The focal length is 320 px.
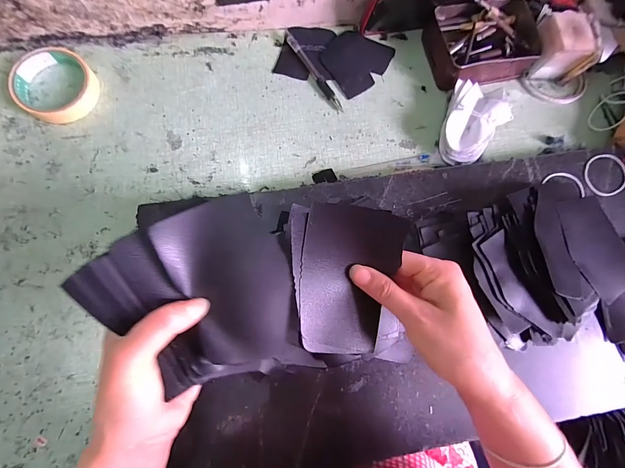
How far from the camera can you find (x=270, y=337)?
0.750 ft

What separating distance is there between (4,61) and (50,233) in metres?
0.235

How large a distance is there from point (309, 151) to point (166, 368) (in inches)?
11.42

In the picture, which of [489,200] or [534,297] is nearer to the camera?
[534,297]

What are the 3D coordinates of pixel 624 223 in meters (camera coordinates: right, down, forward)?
(0.384, -0.014, 0.388)

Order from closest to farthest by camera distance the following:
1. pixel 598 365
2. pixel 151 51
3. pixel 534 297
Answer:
1. pixel 534 297
2. pixel 598 365
3. pixel 151 51

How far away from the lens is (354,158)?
402mm

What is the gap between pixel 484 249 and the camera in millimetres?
322

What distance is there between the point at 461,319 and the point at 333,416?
7.52 inches

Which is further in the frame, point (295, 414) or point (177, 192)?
point (177, 192)

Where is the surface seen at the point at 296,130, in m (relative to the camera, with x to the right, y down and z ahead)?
(-0.021, -0.133, 0.405)

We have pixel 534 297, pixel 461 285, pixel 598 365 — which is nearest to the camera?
pixel 461 285

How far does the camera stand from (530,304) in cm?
31.5

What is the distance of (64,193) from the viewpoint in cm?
36.5

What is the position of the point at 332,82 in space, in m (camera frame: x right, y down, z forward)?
(0.026, -0.200, 0.415)

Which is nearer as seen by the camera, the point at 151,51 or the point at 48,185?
the point at 48,185

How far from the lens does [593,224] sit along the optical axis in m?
0.373

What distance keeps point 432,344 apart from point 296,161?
0.268 metres

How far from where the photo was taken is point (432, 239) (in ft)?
1.123

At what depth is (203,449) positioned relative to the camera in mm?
305

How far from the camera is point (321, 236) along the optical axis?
222 mm

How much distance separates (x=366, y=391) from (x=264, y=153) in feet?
0.973

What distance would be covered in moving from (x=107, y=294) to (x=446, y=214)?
335mm
